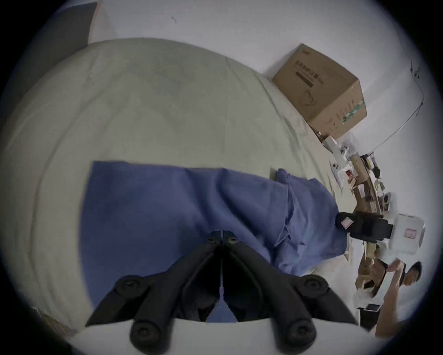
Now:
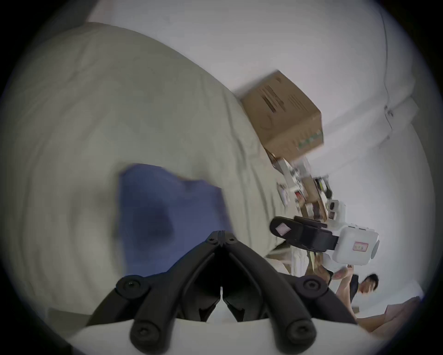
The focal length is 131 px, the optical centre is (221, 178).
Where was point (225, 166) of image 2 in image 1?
[280, 146]
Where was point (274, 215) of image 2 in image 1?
[334, 200]
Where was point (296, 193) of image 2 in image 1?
[347, 172]
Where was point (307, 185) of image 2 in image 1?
[356, 163]
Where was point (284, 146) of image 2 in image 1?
[330, 122]
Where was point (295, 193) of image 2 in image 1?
[346, 173]
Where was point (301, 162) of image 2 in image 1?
[348, 138]
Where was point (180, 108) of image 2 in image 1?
[216, 90]
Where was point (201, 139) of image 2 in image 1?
[248, 119]
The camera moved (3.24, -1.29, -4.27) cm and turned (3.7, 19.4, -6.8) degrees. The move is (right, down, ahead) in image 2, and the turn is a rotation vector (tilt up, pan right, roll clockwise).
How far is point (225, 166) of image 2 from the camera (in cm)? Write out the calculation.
Same point in image 1: (280, 146)
Lens distortion: too large to triangulate
Depth by eye ≈ 37.3 cm
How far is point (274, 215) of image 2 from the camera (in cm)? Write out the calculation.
Same point in image 1: (334, 200)
Lens distortion: too large to triangulate
Depth by eye ≈ 50.5 cm
